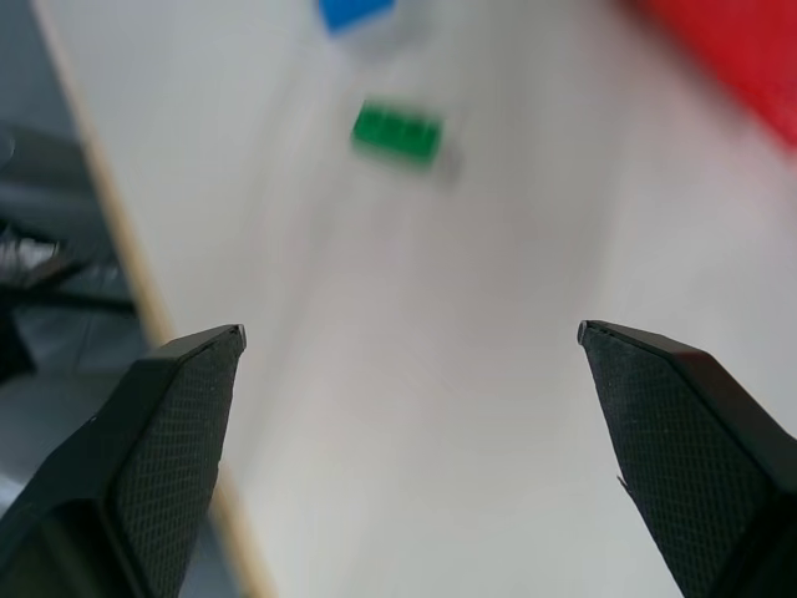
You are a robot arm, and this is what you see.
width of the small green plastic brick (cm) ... 1.8
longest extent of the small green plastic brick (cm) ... 3.4
